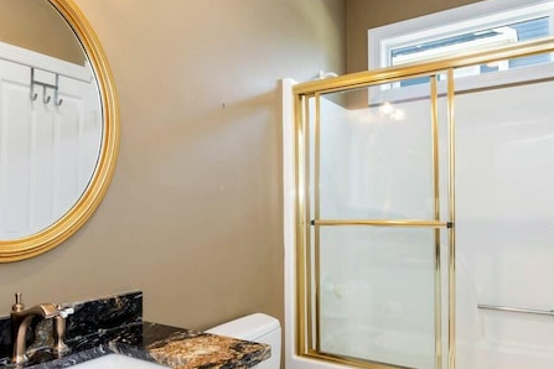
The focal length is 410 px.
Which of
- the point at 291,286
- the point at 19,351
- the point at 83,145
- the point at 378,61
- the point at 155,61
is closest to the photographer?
the point at 19,351

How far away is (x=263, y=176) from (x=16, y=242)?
1202 millimetres

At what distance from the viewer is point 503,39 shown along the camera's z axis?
8.75ft

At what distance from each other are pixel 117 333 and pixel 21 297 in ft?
0.95

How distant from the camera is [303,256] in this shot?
2.25m

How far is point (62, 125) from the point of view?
4.07 ft

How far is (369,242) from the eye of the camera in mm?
2394

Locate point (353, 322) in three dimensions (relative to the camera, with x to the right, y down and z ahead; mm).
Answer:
(449, 805, 2350)

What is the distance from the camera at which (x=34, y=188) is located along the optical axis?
3.77 feet

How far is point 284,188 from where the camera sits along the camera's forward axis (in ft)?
7.43

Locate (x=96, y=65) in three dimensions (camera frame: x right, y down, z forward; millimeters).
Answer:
(-555, -365, 1318)

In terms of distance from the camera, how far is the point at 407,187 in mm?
2253

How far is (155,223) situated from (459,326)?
6.46 feet

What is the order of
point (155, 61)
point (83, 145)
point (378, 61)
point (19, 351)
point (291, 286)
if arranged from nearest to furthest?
point (19, 351) → point (83, 145) → point (155, 61) → point (291, 286) → point (378, 61)

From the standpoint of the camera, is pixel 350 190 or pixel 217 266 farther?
pixel 350 190

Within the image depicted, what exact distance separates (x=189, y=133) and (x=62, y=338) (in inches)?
33.6

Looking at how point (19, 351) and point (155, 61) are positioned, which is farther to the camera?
point (155, 61)

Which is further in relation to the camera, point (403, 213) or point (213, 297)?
point (403, 213)

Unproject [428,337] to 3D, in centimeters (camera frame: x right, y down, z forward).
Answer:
(80, 81, 213)

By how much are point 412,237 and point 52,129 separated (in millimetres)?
1742

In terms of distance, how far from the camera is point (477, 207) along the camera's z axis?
2467mm

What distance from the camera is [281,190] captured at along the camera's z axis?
2.26m

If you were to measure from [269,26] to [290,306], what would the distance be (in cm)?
148
